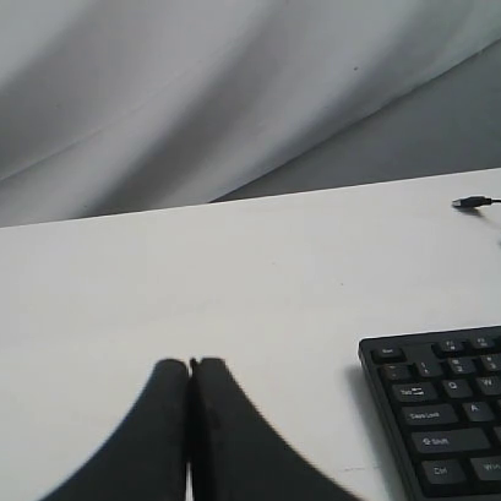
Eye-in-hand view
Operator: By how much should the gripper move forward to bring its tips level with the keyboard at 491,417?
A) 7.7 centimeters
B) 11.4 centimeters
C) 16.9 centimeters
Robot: C
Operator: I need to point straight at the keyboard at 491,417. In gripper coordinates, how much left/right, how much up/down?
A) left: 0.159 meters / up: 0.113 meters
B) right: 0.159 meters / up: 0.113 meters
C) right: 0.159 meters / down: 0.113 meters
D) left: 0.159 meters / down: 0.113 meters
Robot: C
